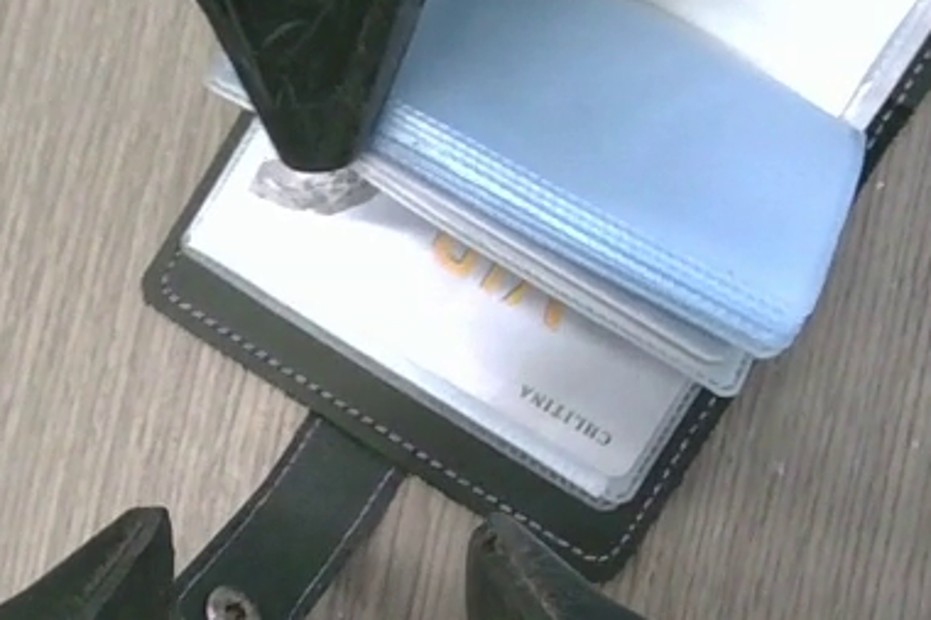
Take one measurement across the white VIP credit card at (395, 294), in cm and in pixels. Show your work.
True span ~ 9.4 cm
Endpoints: (215, 187), (657, 450)
Apparent span = sqrt((657 - 215)**2 + (450 - 187)**2) = 514 px
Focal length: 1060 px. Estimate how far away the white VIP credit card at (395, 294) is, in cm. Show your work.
Distance from the camera = focal length * true span / apparent span = 1060 * 9.4 / 514 = 19.4 cm
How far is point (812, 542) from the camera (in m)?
0.186
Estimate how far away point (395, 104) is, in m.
0.157
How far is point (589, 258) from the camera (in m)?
0.153
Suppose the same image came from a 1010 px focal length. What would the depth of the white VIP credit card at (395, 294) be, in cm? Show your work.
Distance from the camera = focal length * true span / apparent span = 1010 * 9.4 / 514 = 18.5 cm
